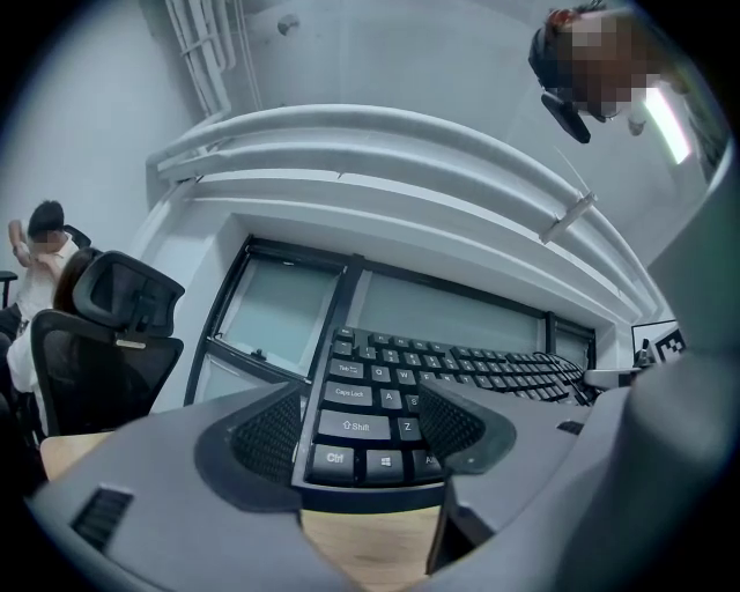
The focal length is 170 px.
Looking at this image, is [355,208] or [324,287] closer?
[355,208]

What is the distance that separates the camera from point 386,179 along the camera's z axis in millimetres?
750

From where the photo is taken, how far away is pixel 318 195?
0.97 metres

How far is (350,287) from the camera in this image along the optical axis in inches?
42.52

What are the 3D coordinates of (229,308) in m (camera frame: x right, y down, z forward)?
(-1.020, 0.082, 1.105)

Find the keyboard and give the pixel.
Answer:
(371, 422)

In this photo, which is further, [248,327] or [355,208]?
[248,327]

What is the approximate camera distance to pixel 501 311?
110.2 cm

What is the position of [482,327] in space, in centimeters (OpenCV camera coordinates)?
(80.9, 21.4, 107.0)

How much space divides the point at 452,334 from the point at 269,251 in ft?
4.64

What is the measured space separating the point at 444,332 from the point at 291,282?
1099mm

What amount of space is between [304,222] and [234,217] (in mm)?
605

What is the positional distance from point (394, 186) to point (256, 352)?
130.3 centimetres

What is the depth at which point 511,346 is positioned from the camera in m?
1.02

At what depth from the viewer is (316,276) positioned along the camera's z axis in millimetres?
1194

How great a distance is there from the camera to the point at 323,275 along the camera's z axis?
3.918ft

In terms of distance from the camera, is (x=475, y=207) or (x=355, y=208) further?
(x=355, y=208)

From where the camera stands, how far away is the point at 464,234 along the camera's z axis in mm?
915
